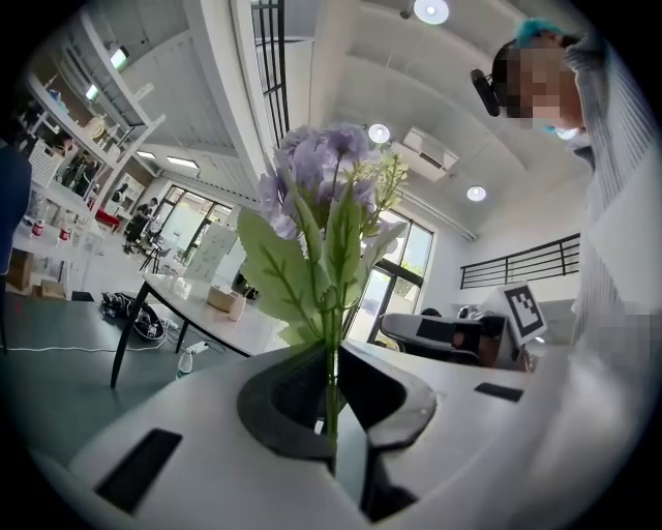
[INFO] lens-to-point (269,305) distance: 10.3cm
[INFO] front-most of point (439,215), point (309,275): point (309,275)
[INFO] camera depth of point (201,233): 393.7cm
[INFO] camera depth of point (316,186): 10.7cm
[INFO] line length point (442,193) to point (439,215): 82.4cm
